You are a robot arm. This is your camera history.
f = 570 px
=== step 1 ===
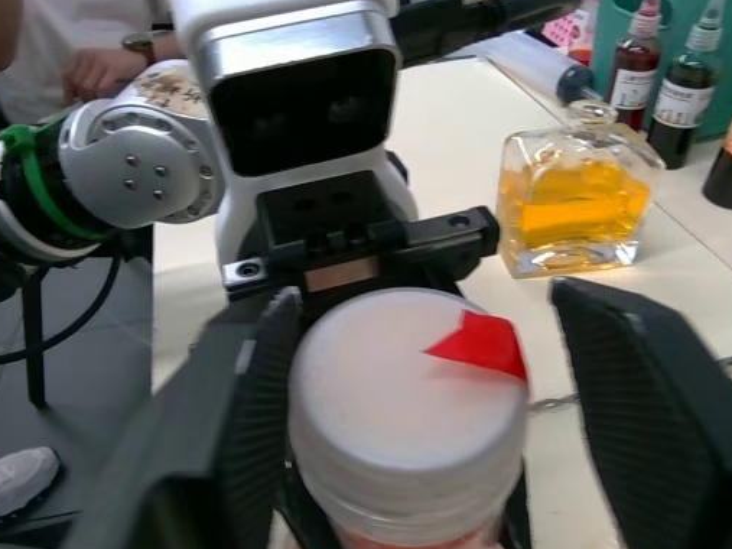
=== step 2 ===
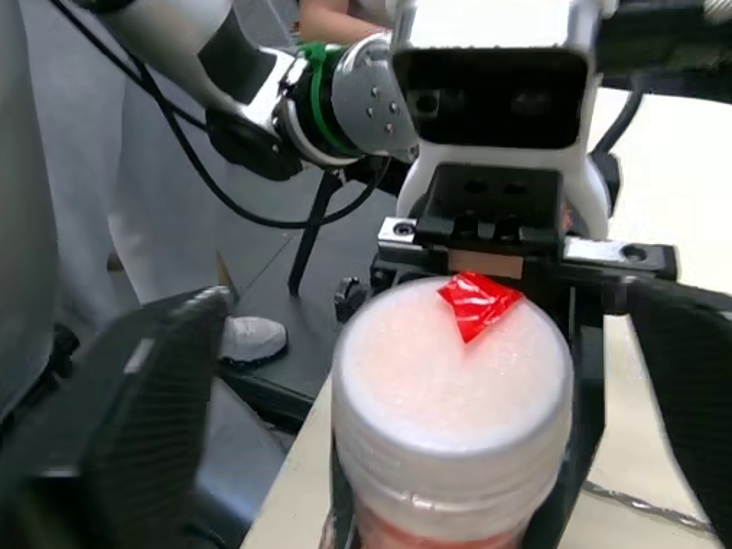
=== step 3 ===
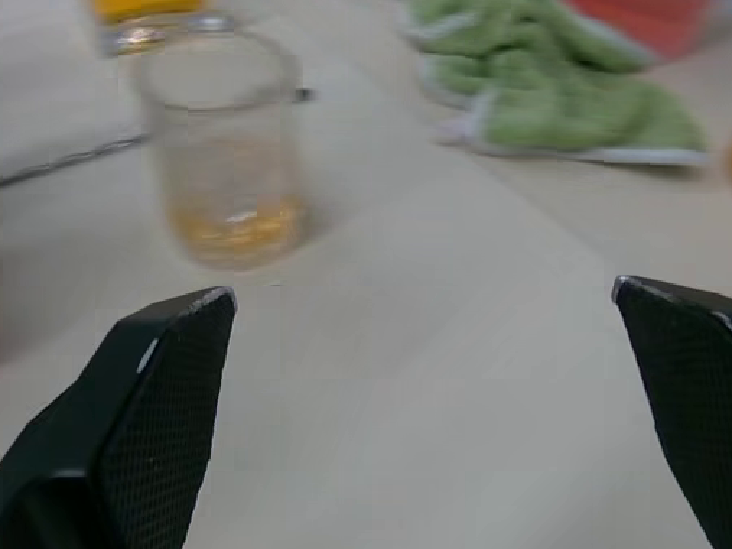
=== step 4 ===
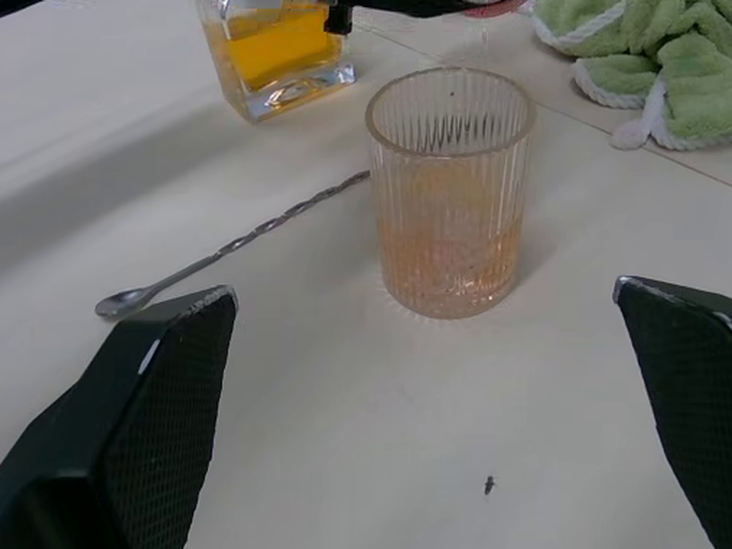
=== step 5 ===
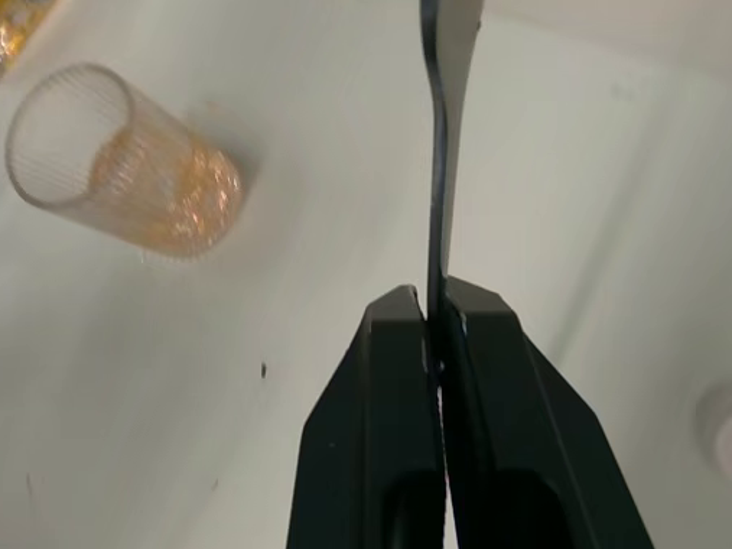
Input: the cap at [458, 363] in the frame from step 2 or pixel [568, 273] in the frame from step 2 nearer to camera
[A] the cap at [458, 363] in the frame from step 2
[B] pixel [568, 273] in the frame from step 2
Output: A
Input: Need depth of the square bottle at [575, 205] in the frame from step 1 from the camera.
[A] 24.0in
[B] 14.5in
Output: B
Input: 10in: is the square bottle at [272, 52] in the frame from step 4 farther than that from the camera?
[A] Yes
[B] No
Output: A
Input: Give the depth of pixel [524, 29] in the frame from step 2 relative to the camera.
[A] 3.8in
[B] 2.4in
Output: A
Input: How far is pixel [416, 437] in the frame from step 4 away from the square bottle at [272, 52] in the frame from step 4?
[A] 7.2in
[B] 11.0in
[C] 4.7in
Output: B
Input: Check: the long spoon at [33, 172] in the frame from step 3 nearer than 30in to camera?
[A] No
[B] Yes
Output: B
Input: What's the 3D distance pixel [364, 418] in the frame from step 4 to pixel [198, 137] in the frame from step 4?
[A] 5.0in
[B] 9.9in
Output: B
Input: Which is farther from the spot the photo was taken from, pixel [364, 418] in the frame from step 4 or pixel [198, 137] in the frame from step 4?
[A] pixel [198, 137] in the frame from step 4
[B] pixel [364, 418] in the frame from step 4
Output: A
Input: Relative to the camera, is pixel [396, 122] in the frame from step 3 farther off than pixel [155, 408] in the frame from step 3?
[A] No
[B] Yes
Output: B
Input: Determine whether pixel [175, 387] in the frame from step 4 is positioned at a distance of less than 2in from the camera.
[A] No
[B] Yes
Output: A
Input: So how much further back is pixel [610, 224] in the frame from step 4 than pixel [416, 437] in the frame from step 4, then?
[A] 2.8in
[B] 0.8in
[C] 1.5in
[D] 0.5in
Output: A
